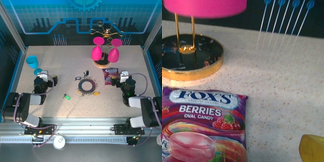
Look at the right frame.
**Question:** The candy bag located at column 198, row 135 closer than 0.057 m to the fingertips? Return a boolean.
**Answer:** False

